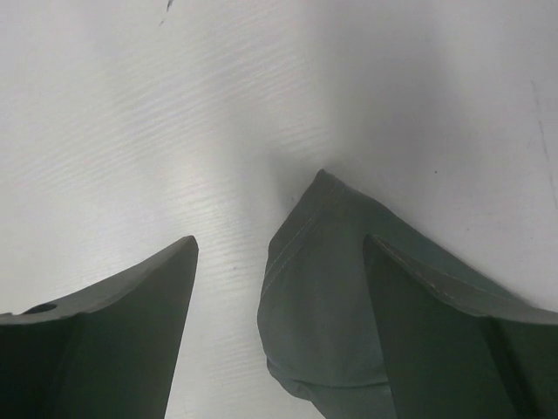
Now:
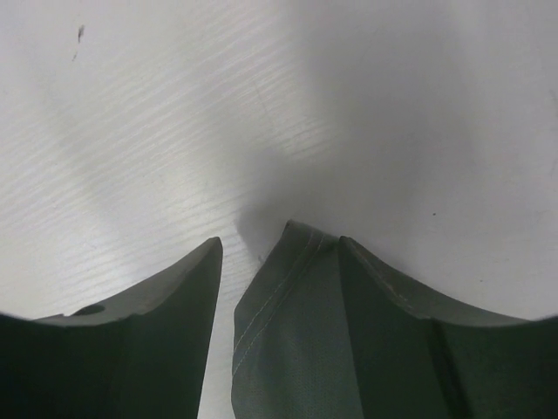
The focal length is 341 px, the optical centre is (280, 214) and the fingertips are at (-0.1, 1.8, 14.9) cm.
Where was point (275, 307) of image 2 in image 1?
[302, 241]
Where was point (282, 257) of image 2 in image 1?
[311, 199]
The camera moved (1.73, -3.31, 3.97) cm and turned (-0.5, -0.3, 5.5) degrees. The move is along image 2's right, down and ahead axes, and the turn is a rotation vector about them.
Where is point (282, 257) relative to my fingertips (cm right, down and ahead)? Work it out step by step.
Match in image 1: (311, 199)
Lens distortion: small
Corrected for the turn = (311, 199) rotated by (0.5, 0.3, -5.5) degrees = (311, 193)
Disparity in y = 193 - 257 = -64 px
Pixels from centre = 193 - 214 = -21 px
Depth = (focal length * move down - pixels from centre * move ahead) / disparity = (341 * (-3.31) - (-21) * 3.97) / (-64) = (-1128.71 - (-83.37)) / (-64) = -1045.34 / (-64) = 16.3 cm
Right of the camera = (x - centre x) * depth / focal length = (282 - 280) * 16.3 / 341 = 0.1 cm
Down from the camera = (y - centre y) * depth / focal length = (257 - 214) * 16.3 / 341 = 2.1 cm
From the fingertips = (right, down, depth) - fingertips = (0.1, 2.1, 16.3) - (-0.1, 1.8, 14.9) = (0.2, 0.3, 1.4) cm
If I closed now, would that point be between the fingertips? maybe
